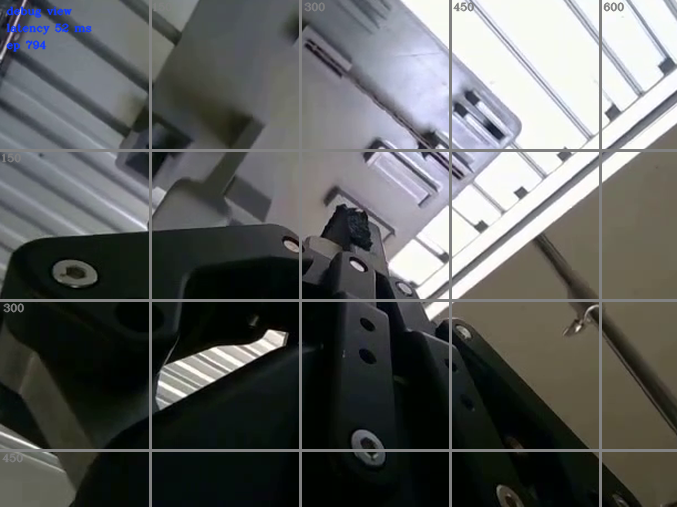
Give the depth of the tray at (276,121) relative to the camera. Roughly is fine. 306 mm
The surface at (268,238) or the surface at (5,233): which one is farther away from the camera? the surface at (5,233)
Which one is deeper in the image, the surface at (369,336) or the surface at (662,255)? the surface at (662,255)
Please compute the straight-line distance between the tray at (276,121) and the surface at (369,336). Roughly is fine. 248 mm
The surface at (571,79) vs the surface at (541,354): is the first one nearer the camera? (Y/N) Y
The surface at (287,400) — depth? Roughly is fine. 74 mm
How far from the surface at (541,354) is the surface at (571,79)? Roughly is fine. 1432 mm
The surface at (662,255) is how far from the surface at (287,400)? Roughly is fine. 1581 mm
